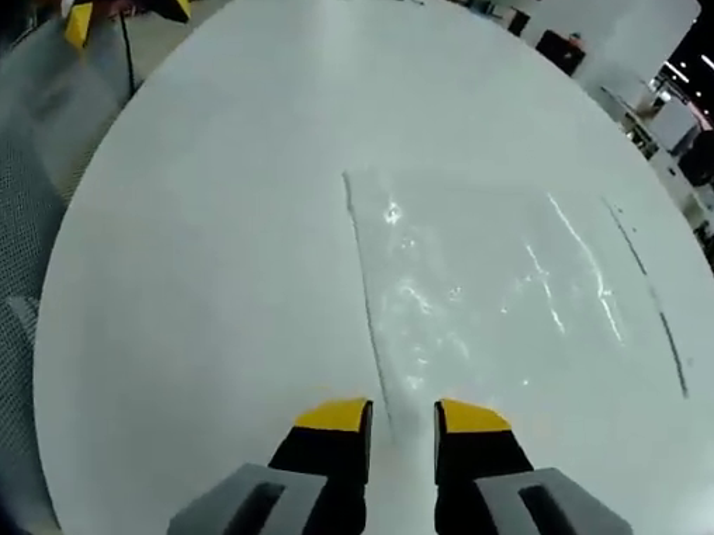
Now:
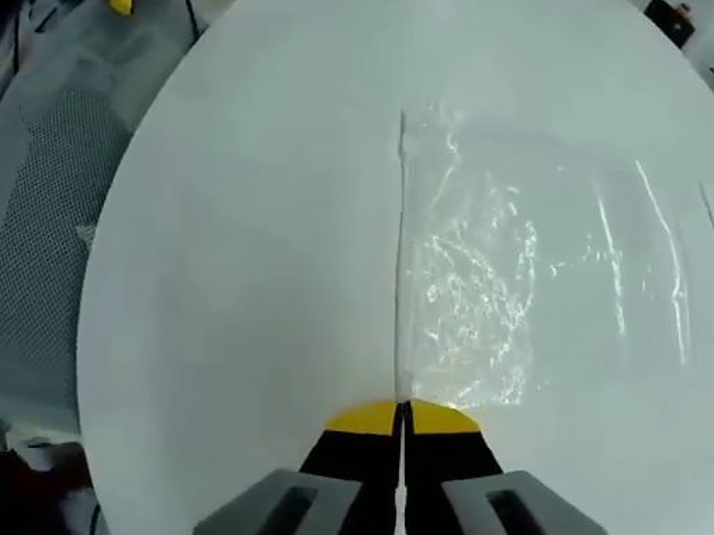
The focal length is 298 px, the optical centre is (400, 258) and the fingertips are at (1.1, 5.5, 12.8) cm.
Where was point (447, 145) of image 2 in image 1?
[390, 202]
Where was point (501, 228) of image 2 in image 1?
[443, 265]
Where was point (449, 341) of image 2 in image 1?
[422, 369]
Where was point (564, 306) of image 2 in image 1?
[509, 320]
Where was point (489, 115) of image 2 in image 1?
[415, 166]
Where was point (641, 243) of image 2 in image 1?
[561, 257]
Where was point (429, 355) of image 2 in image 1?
[409, 384]
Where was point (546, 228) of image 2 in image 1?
[480, 257]
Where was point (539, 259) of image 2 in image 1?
[479, 285]
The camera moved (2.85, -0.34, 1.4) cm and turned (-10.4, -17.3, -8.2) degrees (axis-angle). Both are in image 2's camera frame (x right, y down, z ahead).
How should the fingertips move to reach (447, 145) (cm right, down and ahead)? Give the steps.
Match in image 1: (390, 202)
Lens distortion: too large to triangulate
Depth ≈ 17.0 cm
Right of the camera ≈ 2.9 cm
Down from the camera ≈ -6.9 cm
Offset = (right, down, depth) - fingertips = (2.9, -6.9, 17.0) - (1.1, 5.5, 12.8) = (1.8, -12.4, 4.2) cm
Between the fingers? no
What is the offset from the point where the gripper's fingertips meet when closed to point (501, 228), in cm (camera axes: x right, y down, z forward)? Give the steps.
Match in image 1: (443, 265)
Lens distortion: too large to triangulate
Depth ≈ 15.6 cm
Right of the camera ≈ 5.5 cm
Down from the camera ≈ -1.7 cm
Offset = (right, down, depth) - fingertips = (5.5, -1.7, 15.6) - (1.1, 5.5, 12.8) = (4.4, -7.2, 2.8) cm
Between the fingers? no
